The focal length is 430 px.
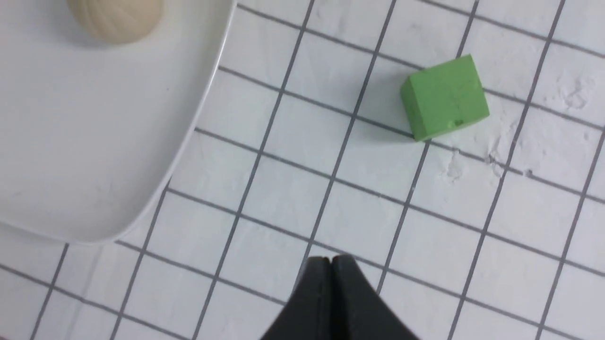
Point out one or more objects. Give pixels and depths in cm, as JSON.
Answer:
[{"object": "beige bun", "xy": [117, 18], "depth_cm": 24.2}, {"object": "green cube", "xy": [444, 97], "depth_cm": 22.2}]

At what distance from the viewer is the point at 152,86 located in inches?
10.46

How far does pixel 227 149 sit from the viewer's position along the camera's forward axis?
263 mm

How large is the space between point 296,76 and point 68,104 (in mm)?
143

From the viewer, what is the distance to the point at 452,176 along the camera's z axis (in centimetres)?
25.3

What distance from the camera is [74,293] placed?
10.39 inches

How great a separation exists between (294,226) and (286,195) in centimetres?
1.9

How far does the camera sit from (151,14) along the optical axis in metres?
0.250

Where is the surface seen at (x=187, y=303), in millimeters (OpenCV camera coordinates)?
(-69, 78, 259)

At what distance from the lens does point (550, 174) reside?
0.250 meters

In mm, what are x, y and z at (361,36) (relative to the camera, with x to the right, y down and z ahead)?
(37, -85, 262)

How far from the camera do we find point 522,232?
0.248 metres

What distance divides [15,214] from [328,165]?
7.60 inches

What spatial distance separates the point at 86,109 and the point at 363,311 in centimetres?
24.7

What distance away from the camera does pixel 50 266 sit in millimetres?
266
